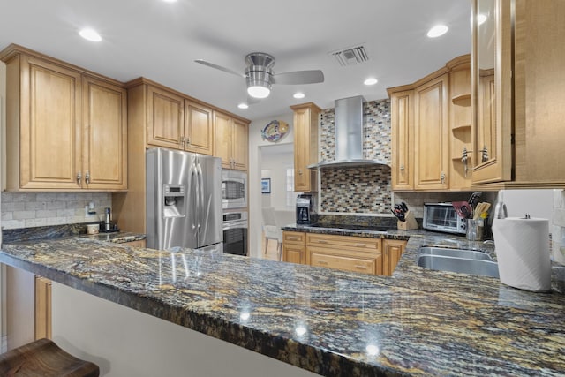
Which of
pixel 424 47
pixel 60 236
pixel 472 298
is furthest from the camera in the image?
pixel 60 236

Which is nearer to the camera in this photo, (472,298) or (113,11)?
(472,298)

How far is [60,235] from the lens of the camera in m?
2.52

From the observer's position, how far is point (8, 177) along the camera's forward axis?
2158 mm

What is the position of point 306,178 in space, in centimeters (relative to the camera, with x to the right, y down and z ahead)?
(31, -12, 352)

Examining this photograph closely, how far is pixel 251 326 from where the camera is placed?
22.8 inches

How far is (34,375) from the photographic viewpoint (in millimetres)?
1014

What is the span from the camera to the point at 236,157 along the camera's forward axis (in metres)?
3.95

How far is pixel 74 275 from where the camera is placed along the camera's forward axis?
0.94 m

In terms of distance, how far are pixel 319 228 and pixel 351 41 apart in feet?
6.18

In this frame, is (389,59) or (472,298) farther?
(389,59)

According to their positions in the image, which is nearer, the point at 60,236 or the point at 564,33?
the point at 564,33

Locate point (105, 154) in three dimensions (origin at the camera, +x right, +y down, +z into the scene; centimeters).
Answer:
(-170, -33, 265)

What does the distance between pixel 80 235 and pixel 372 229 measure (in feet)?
9.79

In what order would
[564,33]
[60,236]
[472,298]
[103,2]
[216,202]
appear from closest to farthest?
[564,33] → [472,298] → [103,2] → [60,236] → [216,202]

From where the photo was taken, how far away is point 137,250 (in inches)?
52.7

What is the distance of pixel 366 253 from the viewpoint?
2.76 m

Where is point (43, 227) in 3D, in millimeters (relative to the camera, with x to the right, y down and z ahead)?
(-2098, 341, 2432)

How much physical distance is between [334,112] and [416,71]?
123 cm

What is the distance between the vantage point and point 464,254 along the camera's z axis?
1847mm

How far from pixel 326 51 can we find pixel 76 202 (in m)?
2.69

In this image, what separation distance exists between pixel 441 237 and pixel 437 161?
733 mm

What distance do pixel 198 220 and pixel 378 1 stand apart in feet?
8.30
